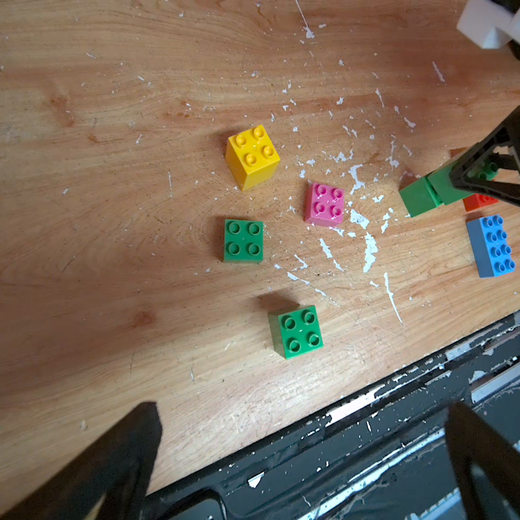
gripper aim correction toward the yellow cube near (x=253, y=159)	Left 3.7 cm; up 4.5 cm.
the blue brick forward distance from tips along the approach axis	23.2 cm.
hand-cam up/down offset from the tool axis to the pink cube near (x=326, y=199)	Up 0.8 cm.
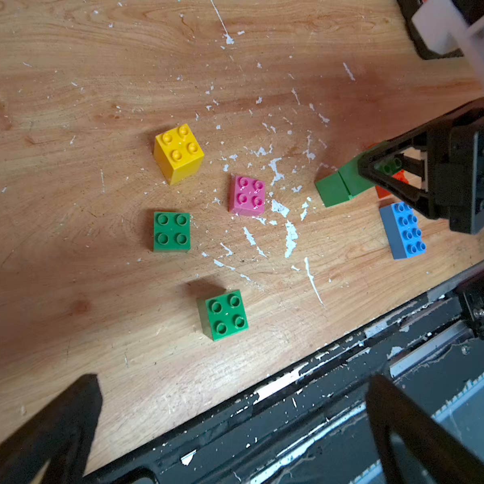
gripper aim correction toward the yellow cube near (x=179, y=155)	Left 4.4 cm; up 4.0 cm.
the yellow cube near (x=179, y=155) forward distance from tips along the approach axis	17.3 cm.
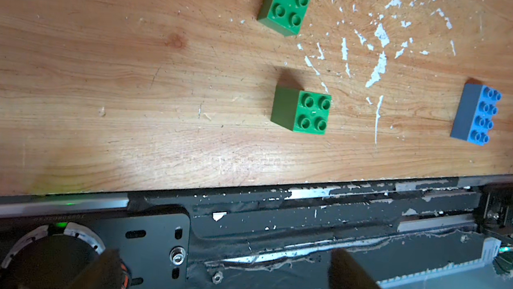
gripper aim correction toward the green brick near (x=285, y=5)	Right 5.0 cm; up 5.7 cm.
the blue brick near (x=473, y=122) forward distance from tips along the approach axis	21.0 cm.
